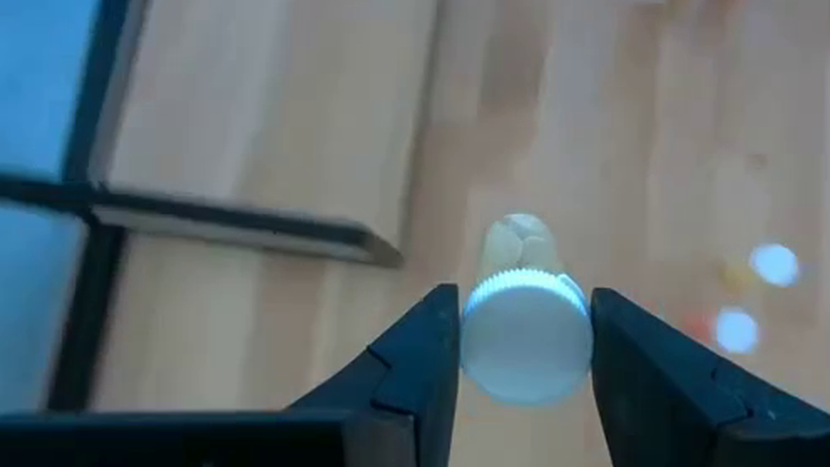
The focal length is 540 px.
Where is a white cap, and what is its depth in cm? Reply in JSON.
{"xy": [527, 325], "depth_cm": 9.6}
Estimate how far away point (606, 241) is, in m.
0.423
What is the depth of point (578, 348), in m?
0.096
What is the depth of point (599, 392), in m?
0.095
